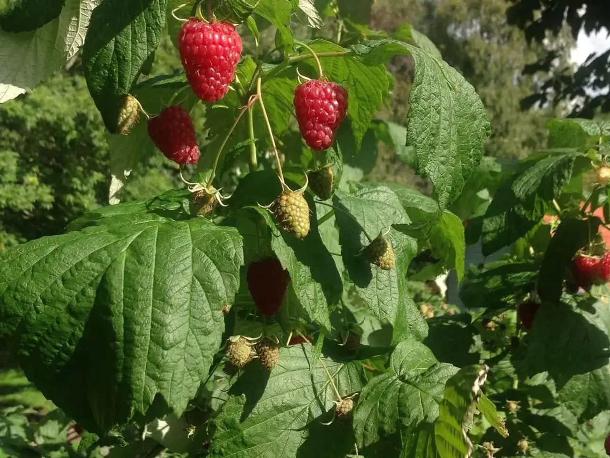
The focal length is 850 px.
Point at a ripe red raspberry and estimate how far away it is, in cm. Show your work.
Position in the image: (209, 57)
Endpoints: (205, 22), (214, 101)
Size in the image = √((214 - 205)² + (101 - 22)²) = 80 px
Real size ≈ 2.5 cm
Depth = focal length × real size / size in the image = 850 × 2.5 / 80 = 26.6 cm
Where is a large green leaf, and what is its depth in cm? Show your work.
Position in the image: (438, 118)
Endpoints: (396, 39), (466, 179)
Size in the image = √((466 - 396)² + (179 - 39)²) = 157 px
Real size ≈ 5.0 cm
Depth = focal length × real size / size in the image = 850 × 5.0 / 157 = 27.1 cm
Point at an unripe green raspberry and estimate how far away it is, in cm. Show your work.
Position in the image: (293, 213)
Endpoints: (284, 191), (302, 237)
Size in the image = √((302 - 284)² + (237 - 191)²) = 49 px
Real size ≈ 1.6 cm
Depth = focal length × real size / size in the image = 850 × 1.6 / 49 = 27.8 cm
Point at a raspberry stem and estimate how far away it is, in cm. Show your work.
Position in the image: (270, 132)
Endpoints: (256, 80), (284, 189)
Size in the image = √((284 - 256)² + (189 - 80)²) = 113 px
Real size ≈ 3.8 cm
Depth = focal length × real size / size in the image = 850 × 3.8 / 113 = 28.6 cm
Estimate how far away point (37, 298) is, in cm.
25.4
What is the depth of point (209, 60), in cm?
26.1
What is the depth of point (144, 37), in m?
0.256
